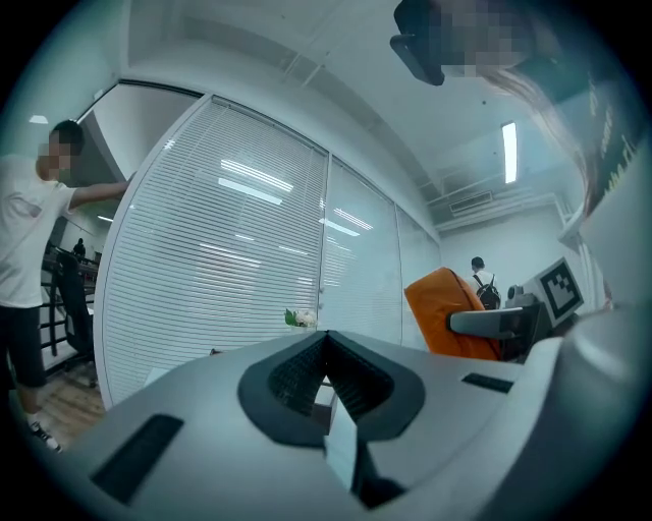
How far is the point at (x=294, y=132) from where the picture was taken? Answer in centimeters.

Looks like 101.9 centimeters.

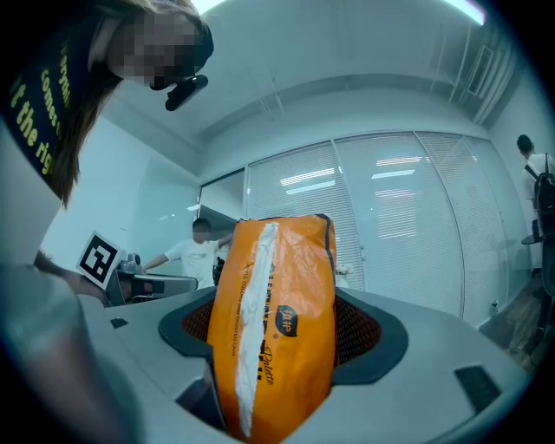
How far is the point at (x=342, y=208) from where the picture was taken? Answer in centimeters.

Looks like 110.8 centimeters.

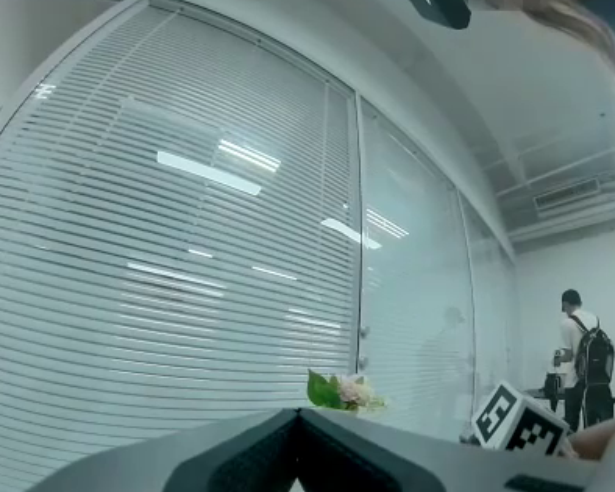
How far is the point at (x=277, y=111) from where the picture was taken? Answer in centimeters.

Looks like 82.7 centimeters.

